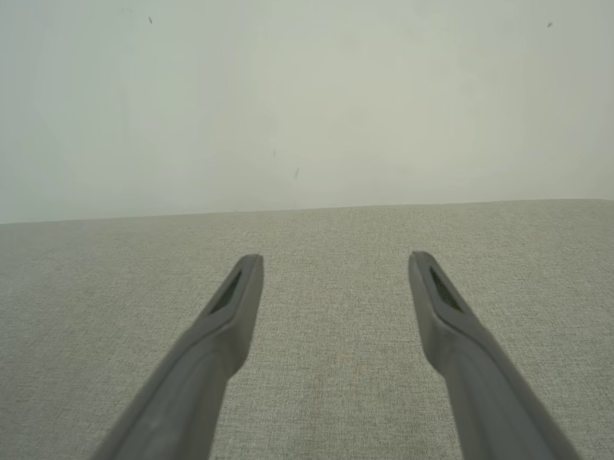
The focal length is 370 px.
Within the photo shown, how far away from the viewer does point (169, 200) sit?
0.699 meters

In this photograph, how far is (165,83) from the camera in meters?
0.613

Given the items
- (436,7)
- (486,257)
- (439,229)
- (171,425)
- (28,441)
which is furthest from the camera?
(436,7)

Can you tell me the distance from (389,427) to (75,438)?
0.595 feet

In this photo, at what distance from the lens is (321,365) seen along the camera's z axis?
9.04 inches

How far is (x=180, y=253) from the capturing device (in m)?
0.389

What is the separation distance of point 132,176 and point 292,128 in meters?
0.308

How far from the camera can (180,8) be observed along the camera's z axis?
0.565 metres

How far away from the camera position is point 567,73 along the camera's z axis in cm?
50.0

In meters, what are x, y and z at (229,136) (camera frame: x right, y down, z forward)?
(-0.125, -0.154, 0.629)

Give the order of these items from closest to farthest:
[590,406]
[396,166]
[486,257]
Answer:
[590,406]
[486,257]
[396,166]

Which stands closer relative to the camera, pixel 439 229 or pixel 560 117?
pixel 439 229

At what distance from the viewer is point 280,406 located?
21.0 centimetres

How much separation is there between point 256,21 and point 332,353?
50.5cm

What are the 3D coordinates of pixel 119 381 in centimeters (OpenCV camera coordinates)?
(-12.2, 9.9, 24.3)

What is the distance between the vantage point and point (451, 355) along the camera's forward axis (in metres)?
0.075

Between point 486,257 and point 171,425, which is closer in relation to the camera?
point 171,425

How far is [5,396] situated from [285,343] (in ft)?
0.612

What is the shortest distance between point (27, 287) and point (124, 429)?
379mm

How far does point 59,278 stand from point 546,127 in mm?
661

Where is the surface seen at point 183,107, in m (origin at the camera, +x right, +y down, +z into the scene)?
(-0.196, -0.197, 0.623)

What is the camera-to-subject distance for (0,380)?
259mm

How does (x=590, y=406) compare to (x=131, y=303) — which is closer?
(x=590, y=406)
